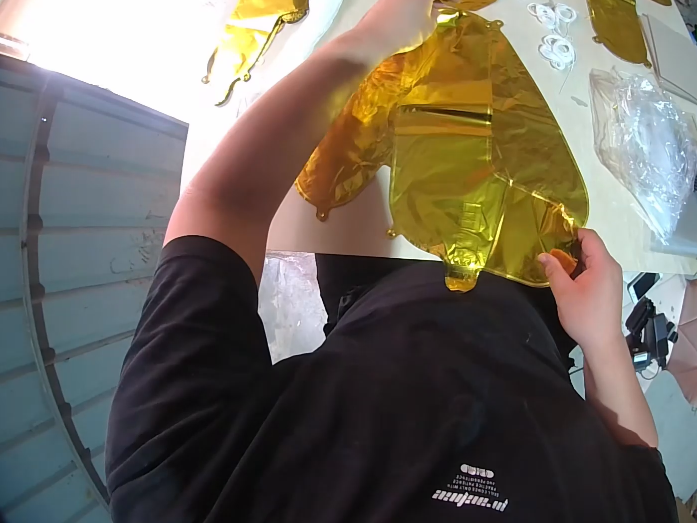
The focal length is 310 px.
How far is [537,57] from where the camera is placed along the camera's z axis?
0.999 feet

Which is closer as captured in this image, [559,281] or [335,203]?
[559,281]

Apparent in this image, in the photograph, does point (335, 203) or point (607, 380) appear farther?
point (335, 203)

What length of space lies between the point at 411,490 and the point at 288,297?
122.9 cm

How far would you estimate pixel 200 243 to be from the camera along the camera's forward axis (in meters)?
0.231

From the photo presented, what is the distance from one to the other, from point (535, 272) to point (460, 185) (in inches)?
5.70

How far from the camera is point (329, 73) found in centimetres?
27.5

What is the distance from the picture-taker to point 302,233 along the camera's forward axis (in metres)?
0.410

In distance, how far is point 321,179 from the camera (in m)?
0.402

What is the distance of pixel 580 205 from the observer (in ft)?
1.038

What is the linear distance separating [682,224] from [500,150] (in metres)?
0.328

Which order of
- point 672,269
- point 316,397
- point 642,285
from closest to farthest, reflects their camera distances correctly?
point 316,397
point 672,269
point 642,285

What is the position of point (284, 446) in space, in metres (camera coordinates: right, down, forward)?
(-0.046, 0.119, 0.172)

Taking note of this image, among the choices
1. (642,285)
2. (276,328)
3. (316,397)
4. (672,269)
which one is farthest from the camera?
(276,328)

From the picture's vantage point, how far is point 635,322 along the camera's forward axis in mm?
553

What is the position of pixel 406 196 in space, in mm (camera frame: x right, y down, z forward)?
(71, -81, 374)

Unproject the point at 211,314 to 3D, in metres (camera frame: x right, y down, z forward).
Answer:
(-0.103, 0.039, 0.213)

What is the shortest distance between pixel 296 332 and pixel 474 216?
113.0 centimetres

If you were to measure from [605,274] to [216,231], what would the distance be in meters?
0.372

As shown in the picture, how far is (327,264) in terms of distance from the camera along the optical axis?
618 millimetres

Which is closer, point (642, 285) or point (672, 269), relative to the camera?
point (672, 269)

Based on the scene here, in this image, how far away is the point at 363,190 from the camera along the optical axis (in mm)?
390

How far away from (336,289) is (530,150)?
42.7 cm
